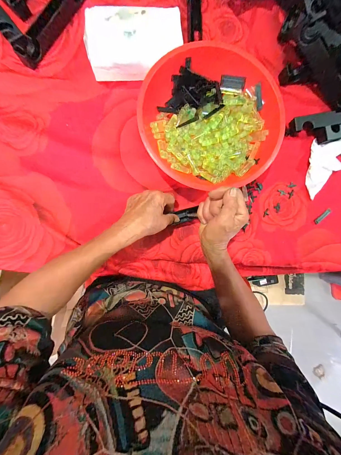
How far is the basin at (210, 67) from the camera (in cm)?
34.9
